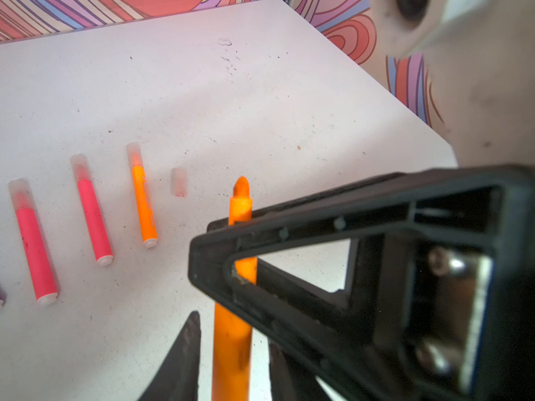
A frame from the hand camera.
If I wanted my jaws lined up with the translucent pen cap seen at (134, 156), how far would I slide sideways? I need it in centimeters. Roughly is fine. left: 13 centimeters
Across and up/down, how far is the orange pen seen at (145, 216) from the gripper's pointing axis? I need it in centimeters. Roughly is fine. left: 10 centimeters, then down: 5 centimeters
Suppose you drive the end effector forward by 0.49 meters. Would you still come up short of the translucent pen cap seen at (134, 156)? nope
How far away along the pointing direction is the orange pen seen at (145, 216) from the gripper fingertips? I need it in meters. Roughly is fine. 0.16 meters
